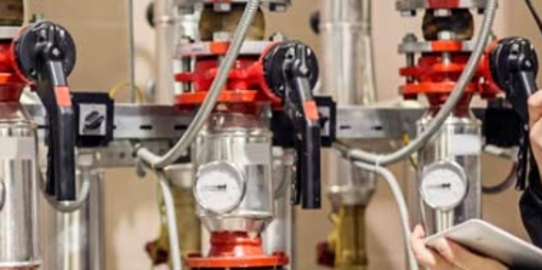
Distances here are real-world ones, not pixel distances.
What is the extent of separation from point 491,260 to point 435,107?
1175 millimetres

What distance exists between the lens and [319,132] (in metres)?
3.02

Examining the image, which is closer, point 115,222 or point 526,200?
point 526,200

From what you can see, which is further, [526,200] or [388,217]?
[388,217]

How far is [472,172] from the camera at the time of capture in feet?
10.9

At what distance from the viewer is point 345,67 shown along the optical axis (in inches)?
158

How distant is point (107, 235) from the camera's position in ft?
13.4

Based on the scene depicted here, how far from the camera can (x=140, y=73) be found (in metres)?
4.17

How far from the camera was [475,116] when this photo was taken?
3.41 m

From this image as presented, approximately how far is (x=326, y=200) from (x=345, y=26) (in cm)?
42

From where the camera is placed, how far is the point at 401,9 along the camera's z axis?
3381 millimetres

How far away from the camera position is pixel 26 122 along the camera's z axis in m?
2.97

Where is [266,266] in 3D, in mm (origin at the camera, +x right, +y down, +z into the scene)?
(-7, 211, 3131)

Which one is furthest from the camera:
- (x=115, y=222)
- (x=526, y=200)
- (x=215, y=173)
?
(x=115, y=222)

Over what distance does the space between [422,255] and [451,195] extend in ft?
3.39

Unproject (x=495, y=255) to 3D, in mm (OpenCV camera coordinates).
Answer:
(249, 133, 2169)

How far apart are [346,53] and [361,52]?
32 mm

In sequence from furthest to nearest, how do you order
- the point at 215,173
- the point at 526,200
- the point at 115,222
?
the point at 115,222 → the point at 215,173 → the point at 526,200

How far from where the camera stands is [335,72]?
399cm

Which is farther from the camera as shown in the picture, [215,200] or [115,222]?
[115,222]

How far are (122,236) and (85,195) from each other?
2.93 ft

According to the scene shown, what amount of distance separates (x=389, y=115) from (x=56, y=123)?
81 centimetres

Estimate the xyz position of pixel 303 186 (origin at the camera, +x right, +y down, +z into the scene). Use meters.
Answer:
(0.05, 0.08, 3.00)
